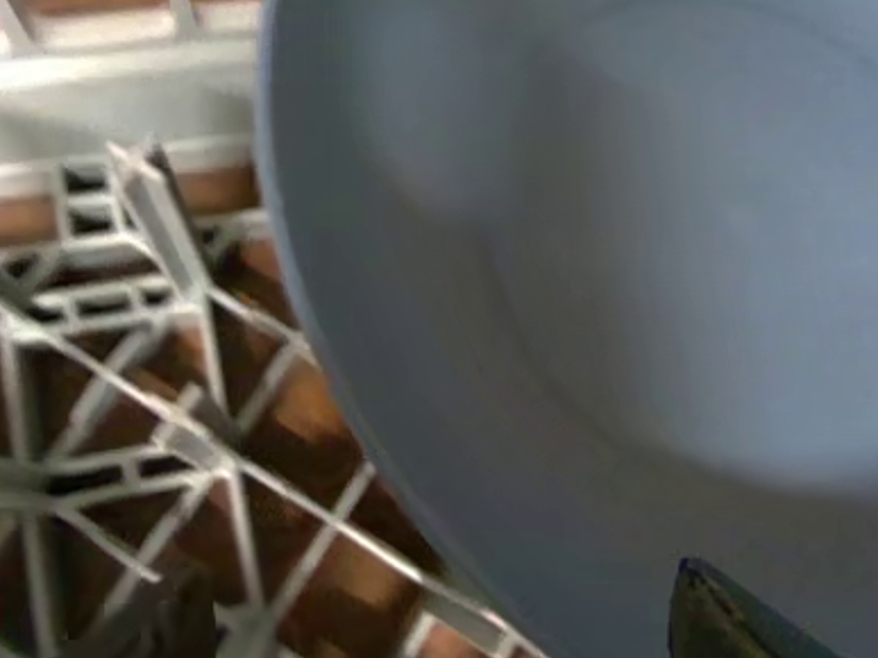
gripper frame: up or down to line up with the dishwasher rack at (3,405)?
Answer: down
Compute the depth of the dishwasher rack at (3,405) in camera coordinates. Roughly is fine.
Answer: 21 centimeters
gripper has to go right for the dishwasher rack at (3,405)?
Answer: no
